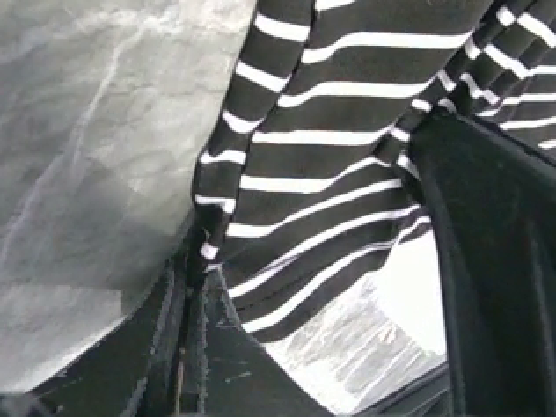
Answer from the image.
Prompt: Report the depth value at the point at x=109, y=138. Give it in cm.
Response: Its depth is about 11.0 cm.

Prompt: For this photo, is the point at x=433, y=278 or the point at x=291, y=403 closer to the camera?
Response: The point at x=291, y=403 is closer.

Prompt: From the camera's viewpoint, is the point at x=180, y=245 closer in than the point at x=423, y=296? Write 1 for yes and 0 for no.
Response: 1

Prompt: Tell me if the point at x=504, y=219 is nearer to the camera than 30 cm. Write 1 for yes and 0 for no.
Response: 1

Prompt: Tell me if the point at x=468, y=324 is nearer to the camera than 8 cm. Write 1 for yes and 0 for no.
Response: 0

